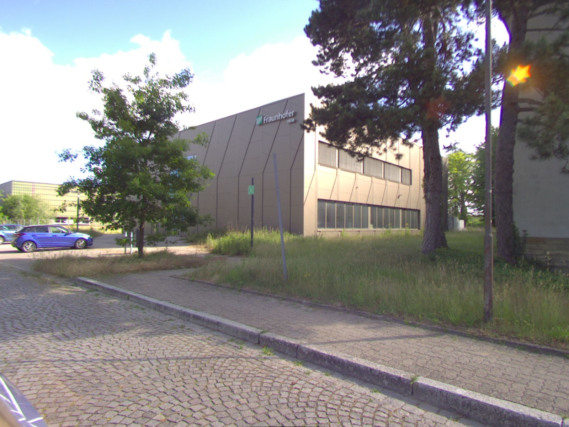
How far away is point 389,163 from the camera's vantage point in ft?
110

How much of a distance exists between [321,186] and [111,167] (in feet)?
51.9

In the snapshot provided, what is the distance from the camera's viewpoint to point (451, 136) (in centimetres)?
863

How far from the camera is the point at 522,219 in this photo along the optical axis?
15315 mm

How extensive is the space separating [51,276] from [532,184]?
18.5 metres

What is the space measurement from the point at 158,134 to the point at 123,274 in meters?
5.30

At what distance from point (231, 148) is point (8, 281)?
2069 cm

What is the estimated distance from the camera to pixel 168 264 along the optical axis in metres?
11.2

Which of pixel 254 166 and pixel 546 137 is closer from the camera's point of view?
pixel 546 137

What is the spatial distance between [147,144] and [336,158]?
16413 mm

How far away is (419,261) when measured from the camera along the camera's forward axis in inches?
427

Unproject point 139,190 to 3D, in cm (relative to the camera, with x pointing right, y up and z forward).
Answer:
(-442, 68, 1089)

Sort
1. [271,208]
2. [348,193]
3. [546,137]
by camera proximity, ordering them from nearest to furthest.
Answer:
[546,137], [271,208], [348,193]

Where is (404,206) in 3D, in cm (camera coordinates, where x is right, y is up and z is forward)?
(1200, 68, 3546)

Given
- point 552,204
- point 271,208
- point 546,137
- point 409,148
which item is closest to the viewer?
point 546,137

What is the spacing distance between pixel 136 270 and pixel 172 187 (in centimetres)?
444

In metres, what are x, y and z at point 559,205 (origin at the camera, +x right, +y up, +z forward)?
(11.32, 0.32, 14.49)

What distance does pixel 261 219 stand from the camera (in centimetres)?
2620

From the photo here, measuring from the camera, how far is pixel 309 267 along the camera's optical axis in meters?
8.00

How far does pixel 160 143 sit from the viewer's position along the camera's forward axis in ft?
42.0

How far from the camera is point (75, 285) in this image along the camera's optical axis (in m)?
9.20

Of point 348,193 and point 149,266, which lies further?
point 348,193

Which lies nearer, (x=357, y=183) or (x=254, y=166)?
(x=254, y=166)
